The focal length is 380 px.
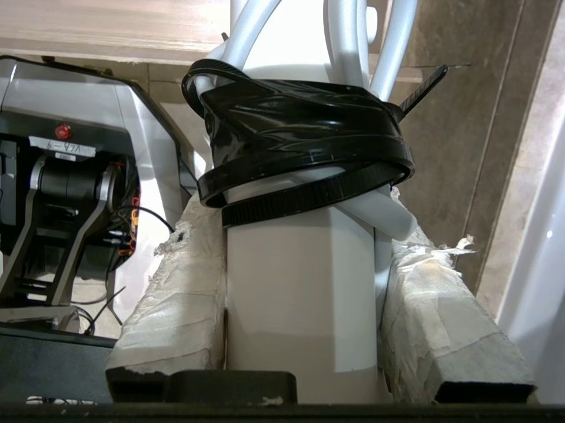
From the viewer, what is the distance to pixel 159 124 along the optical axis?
29.89 inches

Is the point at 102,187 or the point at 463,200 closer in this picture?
the point at 463,200

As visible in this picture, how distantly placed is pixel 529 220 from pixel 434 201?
0.187 m

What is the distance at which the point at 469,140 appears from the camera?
580 millimetres

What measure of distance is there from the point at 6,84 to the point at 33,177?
7.38 inches

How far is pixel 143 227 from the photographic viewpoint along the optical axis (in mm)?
810

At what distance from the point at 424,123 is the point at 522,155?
10.30 inches

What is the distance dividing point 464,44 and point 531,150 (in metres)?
0.225

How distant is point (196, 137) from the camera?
3.268 feet

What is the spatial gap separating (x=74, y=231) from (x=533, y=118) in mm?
820

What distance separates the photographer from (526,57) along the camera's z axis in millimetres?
475

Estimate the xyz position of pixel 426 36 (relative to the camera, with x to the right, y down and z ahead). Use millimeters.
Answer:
(271, -328, 724)

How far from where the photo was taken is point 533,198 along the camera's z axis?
0.492 metres

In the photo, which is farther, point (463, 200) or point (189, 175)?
point (189, 175)

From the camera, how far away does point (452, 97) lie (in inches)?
24.91

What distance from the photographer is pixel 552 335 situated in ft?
1.742

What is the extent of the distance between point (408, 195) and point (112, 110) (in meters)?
0.606

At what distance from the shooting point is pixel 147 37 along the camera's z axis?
677 mm

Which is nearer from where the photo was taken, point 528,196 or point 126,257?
point 528,196

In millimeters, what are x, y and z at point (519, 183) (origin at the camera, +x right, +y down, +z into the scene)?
(301, -35, 492)

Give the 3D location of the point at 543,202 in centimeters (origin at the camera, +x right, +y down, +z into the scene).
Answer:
(32.7, -1.1, 48.8)
